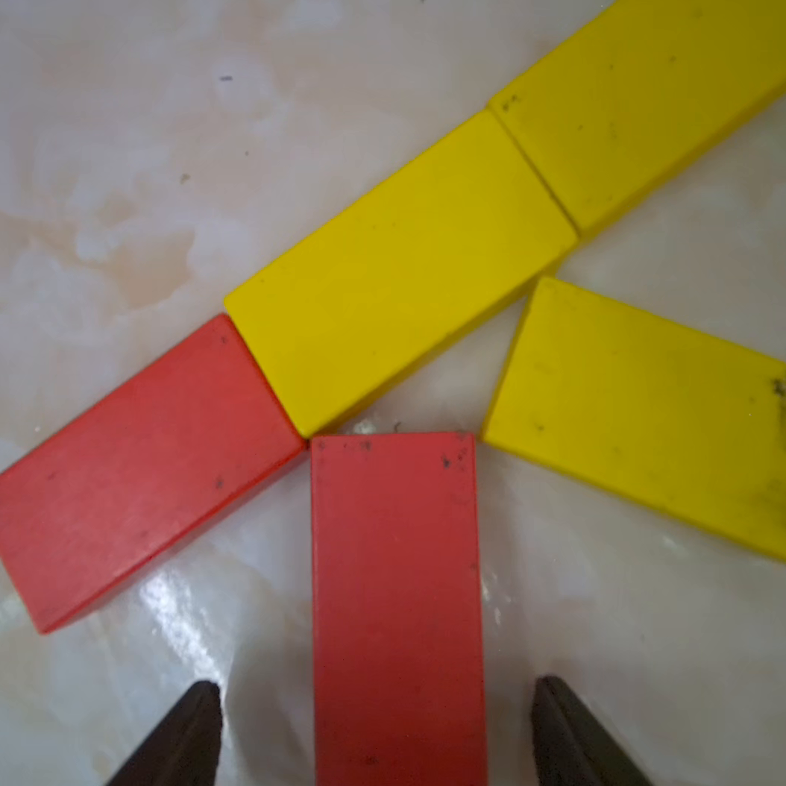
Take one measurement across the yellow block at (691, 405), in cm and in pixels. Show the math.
Actual span ~ 3.1 cm
Edges: (654, 507), (716, 339)
Apparent span = sqrt((716 - 654)**2 + (507 - 339)**2) = 179 px
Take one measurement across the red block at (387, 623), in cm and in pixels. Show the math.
Actual span ~ 2.9 cm
Edges: (313, 625), (481, 621)
Apparent span = sqrt((481 - 313)**2 + (625 - 621)**2) = 168 px
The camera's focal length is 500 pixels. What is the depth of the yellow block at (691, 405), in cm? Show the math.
Depth = focal length * actual span / apparent span = 500 * 3.1 / 179 = 8.7 cm
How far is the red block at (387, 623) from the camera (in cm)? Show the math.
Depth = focal length * actual span / apparent span = 500 * 2.9 / 168 = 8.6 cm
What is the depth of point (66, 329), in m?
0.114
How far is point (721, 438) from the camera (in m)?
0.090
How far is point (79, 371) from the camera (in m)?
0.113
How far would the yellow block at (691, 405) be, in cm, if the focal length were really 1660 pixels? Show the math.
Depth = focal length * actual span / apparent span = 1660 * 3.1 / 179 = 28.7 cm
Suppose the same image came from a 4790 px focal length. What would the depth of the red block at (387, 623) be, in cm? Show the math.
Depth = focal length * actual span / apparent span = 4790 * 2.9 / 168 = 82.7 cm
